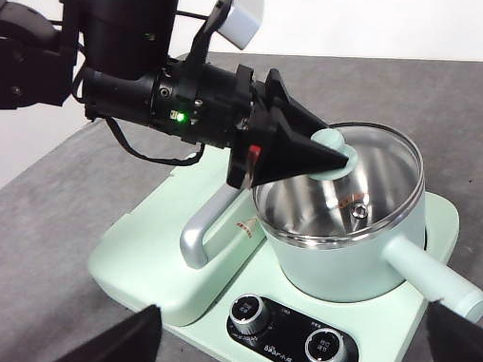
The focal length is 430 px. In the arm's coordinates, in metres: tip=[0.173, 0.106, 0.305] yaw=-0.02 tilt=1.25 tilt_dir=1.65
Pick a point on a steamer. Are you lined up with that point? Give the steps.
Steamer: at (343, 263)
Spot straight below the gripper: below the image
Gap right in the image ≈ -0.005 m
Gap up in the image ≈ 0.169 m
Image right, in the arm's axes = (cos(yaw), sin(yaw)) = (cos(-0.02), sin(-0.02)) = (1.000, -0.020)
Image up, in the arm's axes = (-sin(yaw), cos(yaw)) = (0.020, 1.000)
Move = gap right · image right + gap up · image up = -0.005 · (1.000, -0.020) + 0.169 · (0.020, 1.000) = (-0.002, 0.169) m
Goal = tip + move = (0.173, 0.106) + (-0.002, 0.169) = (0.171, 0.275) m
Length of the move = √((-0.002)² + 0.169²) = 0.169 m
Lined up (within 0.02 m)? 0.169 ≥ 0.02, so no
